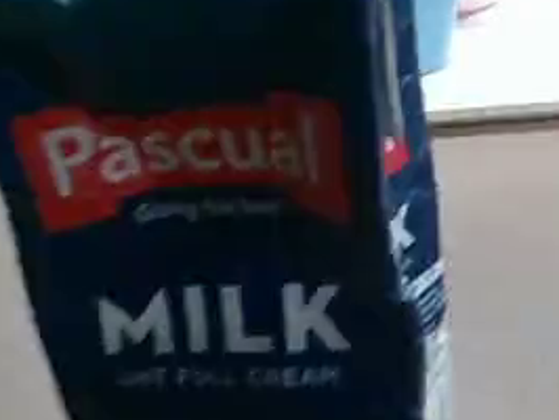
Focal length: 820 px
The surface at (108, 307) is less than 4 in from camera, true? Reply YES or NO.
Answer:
NO.
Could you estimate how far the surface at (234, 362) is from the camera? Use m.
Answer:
The depth is 0.14 m.
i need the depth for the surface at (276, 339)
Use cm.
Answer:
14 cm, roughly.
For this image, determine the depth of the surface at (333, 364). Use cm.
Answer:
Looks like 14 cm.
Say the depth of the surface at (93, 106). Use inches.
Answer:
5 in or so.
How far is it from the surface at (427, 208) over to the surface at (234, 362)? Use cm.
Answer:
5 cm
